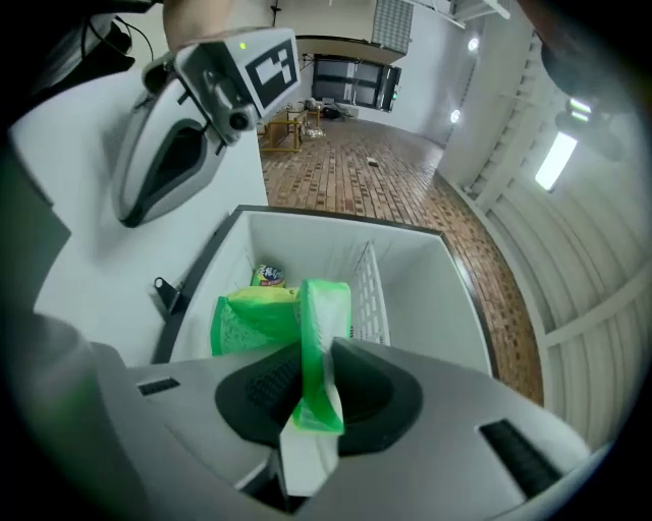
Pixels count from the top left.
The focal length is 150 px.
1. State how much farther from the camera the spot at (444, 167) is than the spot at (336, 374). In centimetres, please. Roughly is fine.
151 cm
2. What distance separates the spot at (362, 156) from the camera in centimetres? Roughly is fine.
158 cm
3. What's the camera-distance offset of the spot at (391, 336) beyond the spot at (372, 230) in centimetres? Roughly is fine.
6 cm
